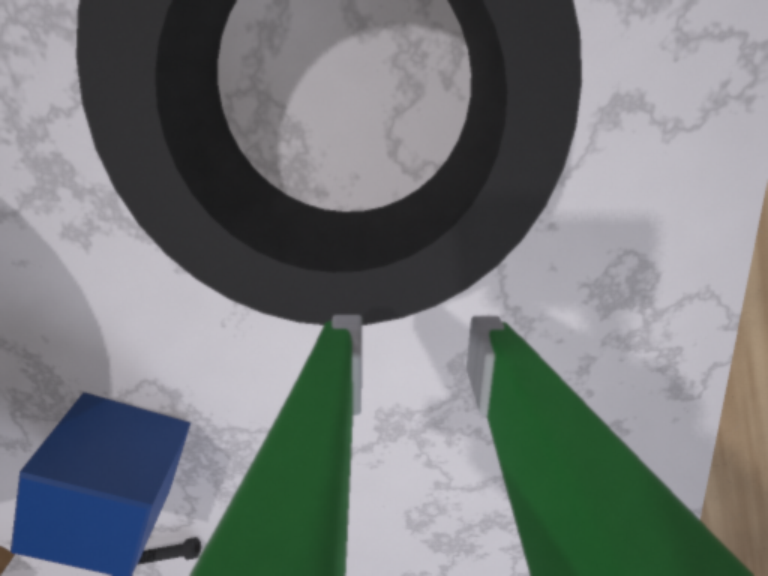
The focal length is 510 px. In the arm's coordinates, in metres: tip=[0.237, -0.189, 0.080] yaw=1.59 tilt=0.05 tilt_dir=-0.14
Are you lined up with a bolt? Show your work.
Bolt: pixel (185, 549)
Going straight down, the gripper lands at: (410, 300)
Gap right in the picture ~ -0.098 m
Gap up in the picture ~ -0.155 m
Picture right, in the arm's axes = (cos(yaw), sin(yaw)) = (cos(1.59), sin(1.59)) = (-0.019, 1.000)
Picture up, in the arm's axes = (-sin(yaw), cos(yaw)) = (-1.000, -0.019)
Move = gap right * picture right + gap up * picture up = -0.098 * (-0.019, 1.000) + (-0.155) * (-1.000, -0.019) = (0.157, -0.095) m
Goal = tip + move = (0.237, -0.189) + (0.157, -0.095) = (0.394, -0.284) m
Distance to move = sqrt(0.157**2 + (-0.095)**2) = 0.184 m
Lined up (within 0.02 m)? 0.184 >= 0.02, so no
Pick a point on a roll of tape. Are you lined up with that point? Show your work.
Roll of tape: pixel (290, 239)
Going straight down, the gripper lands at: (410, 300)
Gap right in the picture ~ -0.033 m
Gap up in the picture ~ 0.011 m
Picture right, in the arm's axes = (cos(yaw), sin(yaw)) = (cos(1.59), sin(1.59)) = (-0.019, 1.000)
Picture up, in the arm's axes = (-sin(yaw), cos(yaw)) = (-1.000, -0.019)
Move = gap right * picture right + gap up * picture up = -0.033 * (-0.019, 1.000) + 0.011 * (-1.000, -0.019) = (-0.010, -0.033) m
Goal = tip + move = (0.237, -0.189) + (-0.010, -0.033) = (0.227, -0.222) m
Distance to move = sqrt((-0.010)**2 + (-0.033)**2) = 0.034 m
Lined up (within 0.02 m)? 0.034 >= 0.02, so no
